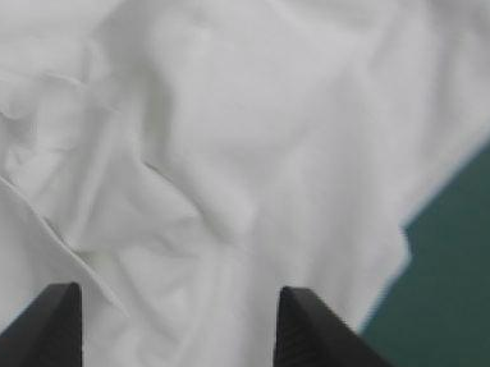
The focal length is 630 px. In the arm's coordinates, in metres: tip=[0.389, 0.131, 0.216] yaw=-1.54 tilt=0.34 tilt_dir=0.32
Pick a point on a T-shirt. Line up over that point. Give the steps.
T-shirt: pixel (123, 170)
Where the gripper would land: (206, 234)
Error right in the image ~ -0.033 m
Error up in the image ~ 0.025 m
Image right, in the arm's axes = (cos(yaw), sin(yaw)) = (cos(-1.54), sin(-1.54)) = (0.031, -1.000)
Image up, in the arm's axes = (-sin(yaw), cos(yaw)) = (1.000, 0.031)
Move = error right * image right + error up * image up = -0.033 * (0.031, -1.000) + 0.025 * (1.000, 0.031) = (0.024, 0.034) m
New position = tip + move = (0.389, 0.131) + (0.024, 0.034) = (0.413, 0.165) m
Distance to move = sqrt(0.024**2 + 0.034**2) = 0.042 m
Lined up already (within 0.02 m)? 0.042 >= 0.02, so no
